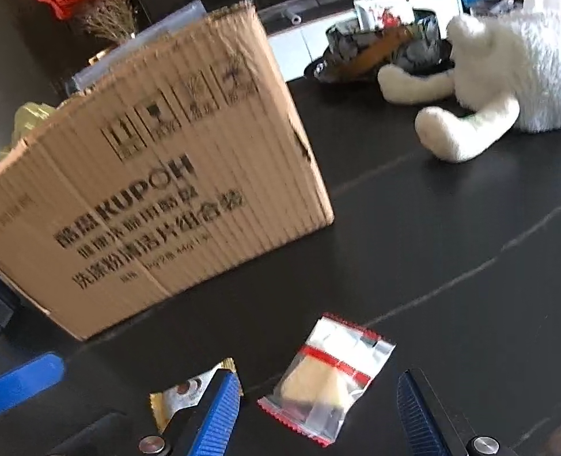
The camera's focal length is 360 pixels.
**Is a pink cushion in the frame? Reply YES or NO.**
NO.

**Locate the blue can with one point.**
I can't answer that: there isn't a blue can in the photo.

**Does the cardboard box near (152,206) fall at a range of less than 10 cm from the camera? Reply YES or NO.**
NO.

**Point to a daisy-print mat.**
The camera can't see the daisy-print mat from here.

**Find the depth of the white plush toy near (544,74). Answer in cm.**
20.0 cm.

